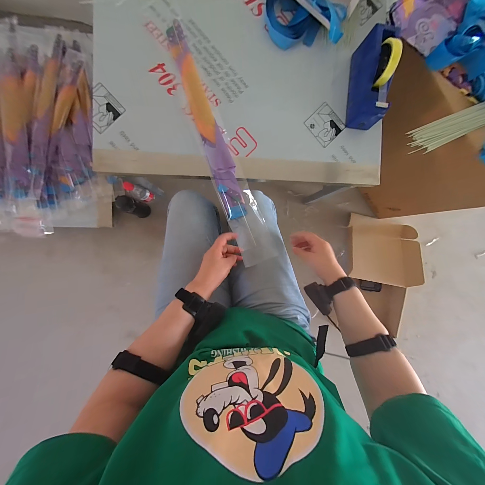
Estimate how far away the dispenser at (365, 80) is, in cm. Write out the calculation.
Endpoints: (385, 24), (359, 130)
True span ≈ 27.7 cm
Apparent span = √((385 - 359)² + (130 - 24)²) = 109 px
Focal length ≈ 210 px
Distance = focal length × true span / apparent span = 210 × 27.7 / 109 = 53.4 cm
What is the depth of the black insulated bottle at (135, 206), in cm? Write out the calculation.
Endpoints: (114, 199), (150, 213)
True span ≈ 16.3 cm
Apparent span = √((150 - 114)² + (213 - 199)²) = 39 px
Distance = focal length × true span / apparent span = 210 × 16.3 / 39 = 87.8 cm
